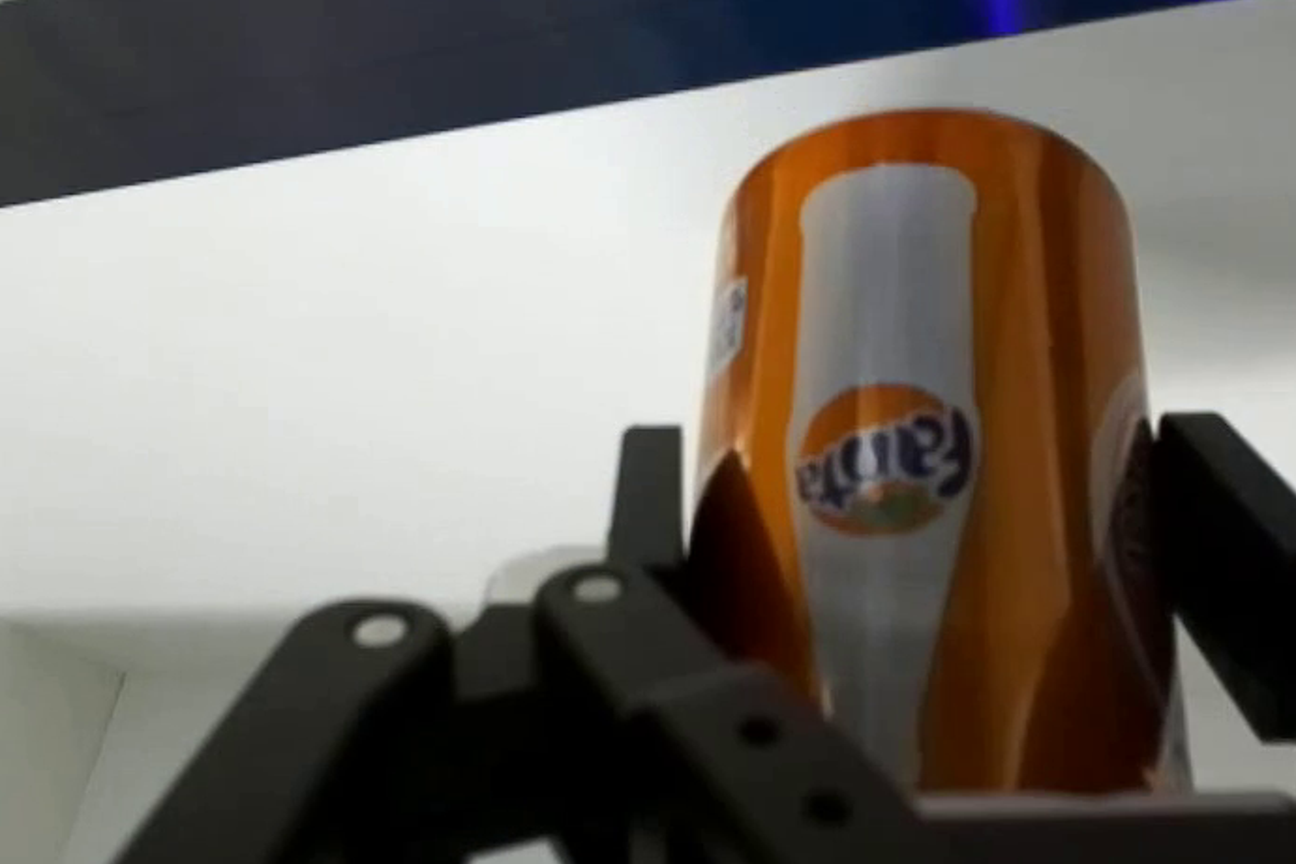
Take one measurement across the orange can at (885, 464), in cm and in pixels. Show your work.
Physical size ≈ 4.8 cm
Opposite edges: (700, 484), (1148, 437)
Size in the image = √((1148 - 700)² + (484 - 437)²) = 450 px
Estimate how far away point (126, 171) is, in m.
0.286
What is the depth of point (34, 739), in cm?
57.9
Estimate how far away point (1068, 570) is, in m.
0.129
